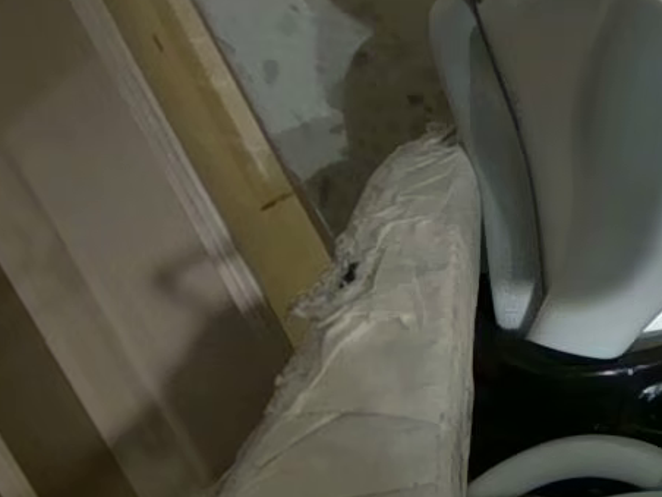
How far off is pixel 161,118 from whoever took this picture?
about 629 mm
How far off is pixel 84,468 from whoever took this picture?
about 708 mm
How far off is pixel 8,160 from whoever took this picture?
about 687 mm
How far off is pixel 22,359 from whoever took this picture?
about 703 mm
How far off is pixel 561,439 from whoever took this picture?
about 121 mm
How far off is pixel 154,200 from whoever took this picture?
about 679 mm
